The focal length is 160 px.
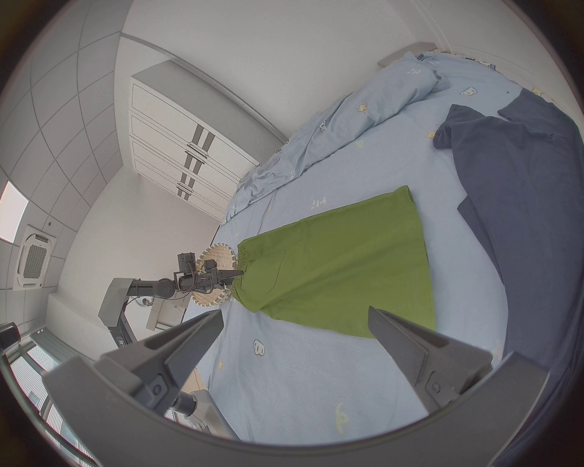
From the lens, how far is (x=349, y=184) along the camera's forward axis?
14.86 inches

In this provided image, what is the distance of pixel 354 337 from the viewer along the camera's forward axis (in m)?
0.202

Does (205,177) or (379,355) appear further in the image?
(205,177)

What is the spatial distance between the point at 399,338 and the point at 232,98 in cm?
192.4

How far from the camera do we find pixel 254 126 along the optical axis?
1.376m

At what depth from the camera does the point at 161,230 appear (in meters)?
2.253

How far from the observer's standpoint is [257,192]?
2.885 ft

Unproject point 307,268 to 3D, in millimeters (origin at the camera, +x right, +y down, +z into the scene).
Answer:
(34, 70, 322)

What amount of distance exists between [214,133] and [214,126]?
0.169ft

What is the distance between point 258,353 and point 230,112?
175.2cm

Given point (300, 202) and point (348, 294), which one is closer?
point (348, 294)

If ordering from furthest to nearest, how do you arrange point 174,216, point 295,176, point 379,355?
point 174,216, point 295,176, point 379,355

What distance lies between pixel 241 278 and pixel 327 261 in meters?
0.285

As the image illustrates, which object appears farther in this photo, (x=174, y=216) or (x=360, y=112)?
(x=174, y=216)

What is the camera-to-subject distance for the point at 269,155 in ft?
4.621

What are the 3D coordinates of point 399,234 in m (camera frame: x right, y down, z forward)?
(0.165, 0.000, 0.211)

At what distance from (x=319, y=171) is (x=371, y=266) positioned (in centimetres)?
39.8

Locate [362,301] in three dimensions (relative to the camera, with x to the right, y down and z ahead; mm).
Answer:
(102, 95, 202)

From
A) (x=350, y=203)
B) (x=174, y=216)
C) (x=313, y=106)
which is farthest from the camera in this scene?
(x=174, y=216)

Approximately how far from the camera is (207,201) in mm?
2087

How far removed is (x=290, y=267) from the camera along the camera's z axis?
355mm

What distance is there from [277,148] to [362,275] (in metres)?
1.618

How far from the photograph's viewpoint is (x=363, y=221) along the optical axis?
11.25 inches
